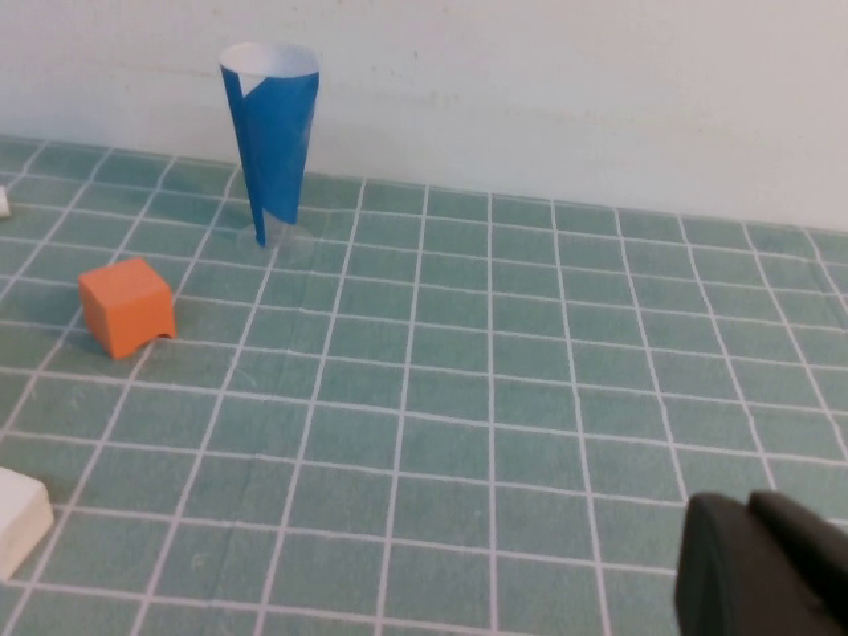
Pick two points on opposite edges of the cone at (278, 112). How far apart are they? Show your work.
Actual size: about 10.7 cm
Edge pixels: (264, 43), (299, 207)
Size in the image = sqrt((299 - 264)^2 + (207 - 43)^2) = 168 px
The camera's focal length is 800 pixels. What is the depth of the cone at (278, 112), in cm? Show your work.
Distance = focal length * actual size / size in the image = 800 * 10.7 / 168 = 51.0 cm
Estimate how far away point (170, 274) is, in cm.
52.0
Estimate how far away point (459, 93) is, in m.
0.580
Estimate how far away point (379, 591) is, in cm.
37.1
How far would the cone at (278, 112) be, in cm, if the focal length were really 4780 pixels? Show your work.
Distance = focal length * actual size / size in the image = 4780 * 10.7 / 168 = 304.4 cm
